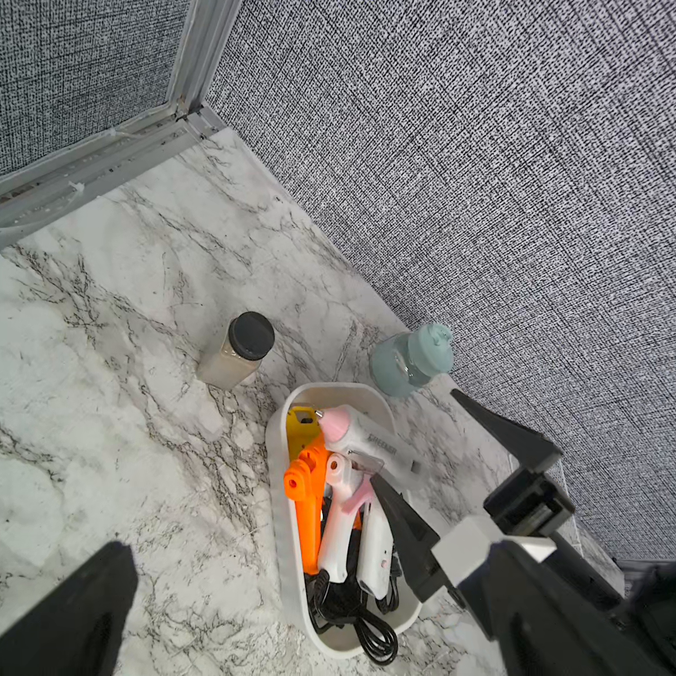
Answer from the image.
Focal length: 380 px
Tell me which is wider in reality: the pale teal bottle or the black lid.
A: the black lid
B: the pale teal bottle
B
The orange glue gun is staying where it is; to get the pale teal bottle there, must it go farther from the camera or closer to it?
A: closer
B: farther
A
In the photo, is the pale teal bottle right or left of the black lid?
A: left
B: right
B
